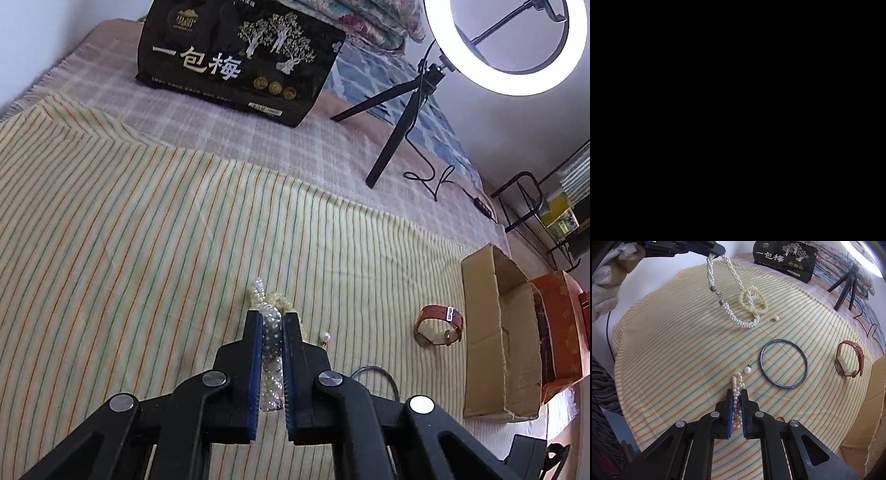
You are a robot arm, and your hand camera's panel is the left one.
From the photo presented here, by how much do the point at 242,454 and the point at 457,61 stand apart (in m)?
0.479

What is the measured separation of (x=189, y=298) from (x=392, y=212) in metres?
0.295

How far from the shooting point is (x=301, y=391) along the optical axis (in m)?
0.078

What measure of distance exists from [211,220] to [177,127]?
4.86 inches

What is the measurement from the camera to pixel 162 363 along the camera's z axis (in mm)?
178

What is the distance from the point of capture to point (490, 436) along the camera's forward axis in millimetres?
292

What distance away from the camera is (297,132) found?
395 mm

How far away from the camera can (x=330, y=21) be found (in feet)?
2.798

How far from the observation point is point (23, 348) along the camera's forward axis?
127 millimetres

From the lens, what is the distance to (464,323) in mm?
366

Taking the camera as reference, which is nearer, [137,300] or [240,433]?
[240,433]

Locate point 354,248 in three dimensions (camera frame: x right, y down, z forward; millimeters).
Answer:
(67, 10, 324)

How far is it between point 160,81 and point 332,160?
0.250 meters

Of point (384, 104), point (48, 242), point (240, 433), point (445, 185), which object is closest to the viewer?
point (240, 433)

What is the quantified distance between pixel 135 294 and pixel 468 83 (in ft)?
6.352

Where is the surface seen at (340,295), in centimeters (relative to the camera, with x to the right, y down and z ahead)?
(4.5, 5.3, 28.4)

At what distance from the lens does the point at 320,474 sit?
18.7cm

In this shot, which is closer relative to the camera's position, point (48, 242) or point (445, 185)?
point (48, 242)

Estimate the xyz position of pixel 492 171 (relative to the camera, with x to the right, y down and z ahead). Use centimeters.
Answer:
(153.1, -52.4, 188.4)

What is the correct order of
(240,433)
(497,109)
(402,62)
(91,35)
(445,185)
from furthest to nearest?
(497,109)
(402,62)
(445,185)
(91,35)
(240,433)

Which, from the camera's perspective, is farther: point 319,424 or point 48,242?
point 48,242

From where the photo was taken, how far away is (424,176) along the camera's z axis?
520mm

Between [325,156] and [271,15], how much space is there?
20.0 centimetres
